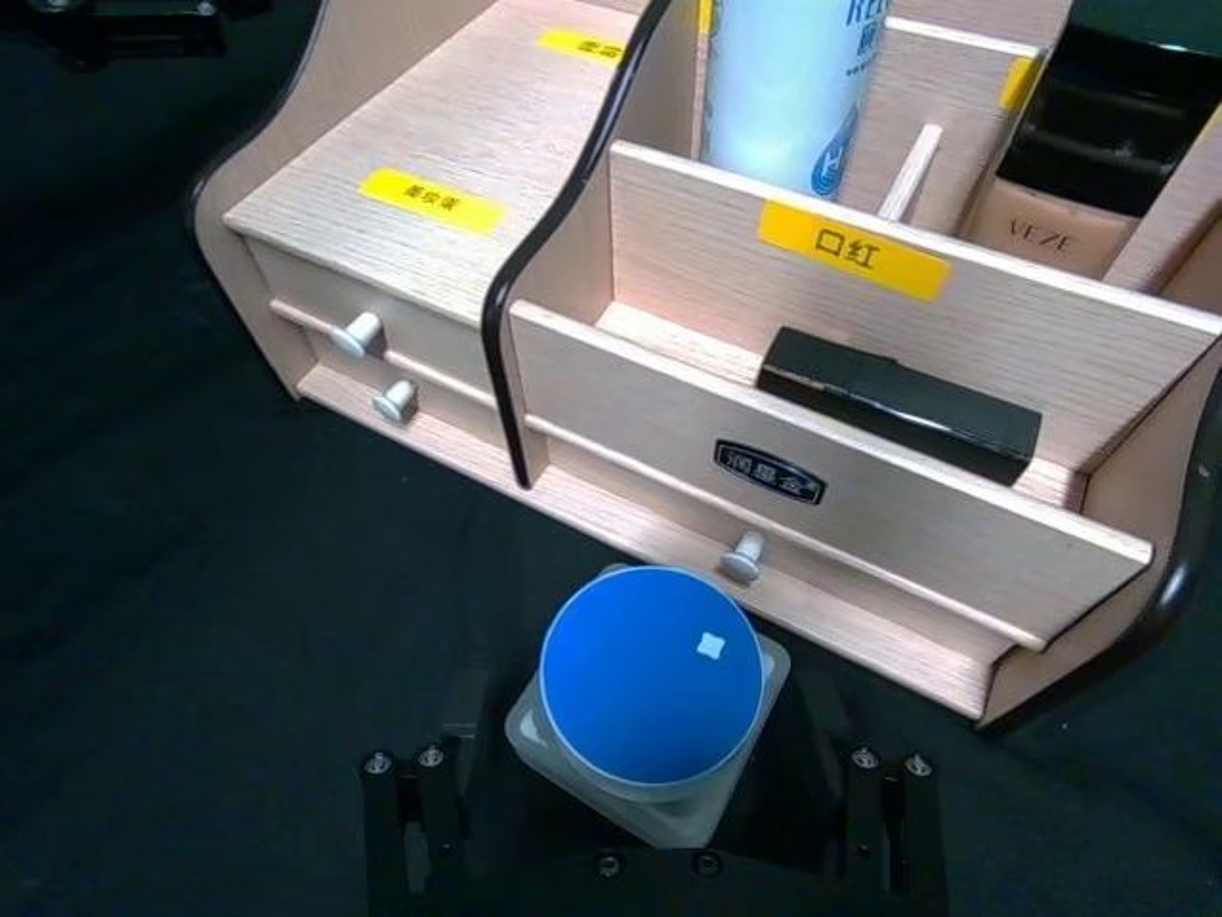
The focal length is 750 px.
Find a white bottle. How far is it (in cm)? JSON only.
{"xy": [791, 62], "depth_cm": 18.2}
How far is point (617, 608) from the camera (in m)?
0.21
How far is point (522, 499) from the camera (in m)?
0.27
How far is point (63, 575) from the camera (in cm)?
25.9
